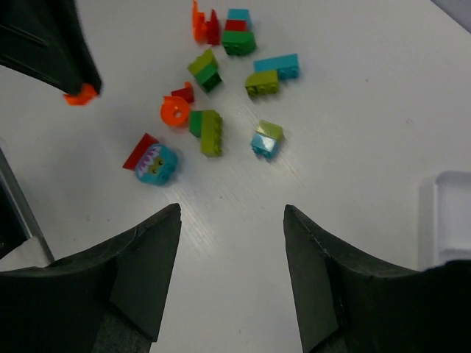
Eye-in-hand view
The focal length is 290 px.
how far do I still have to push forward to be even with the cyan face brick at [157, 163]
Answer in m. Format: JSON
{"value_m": 0.199}
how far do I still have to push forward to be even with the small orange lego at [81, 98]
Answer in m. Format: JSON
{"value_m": 0.099}
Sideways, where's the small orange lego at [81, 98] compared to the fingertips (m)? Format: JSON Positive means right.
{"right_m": -0.115}
